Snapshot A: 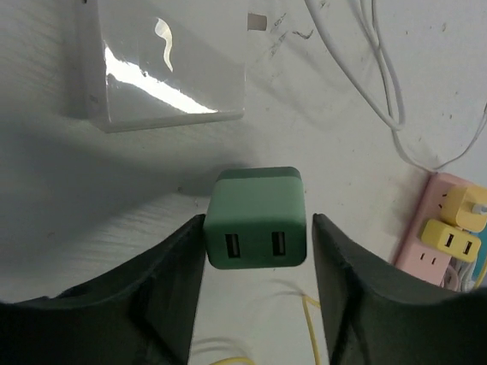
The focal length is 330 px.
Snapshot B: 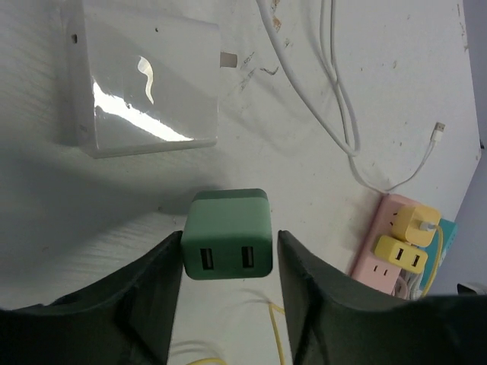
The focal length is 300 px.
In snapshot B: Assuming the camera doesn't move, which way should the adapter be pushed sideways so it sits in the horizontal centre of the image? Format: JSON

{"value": "right"}

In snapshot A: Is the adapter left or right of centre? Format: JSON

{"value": "left"}

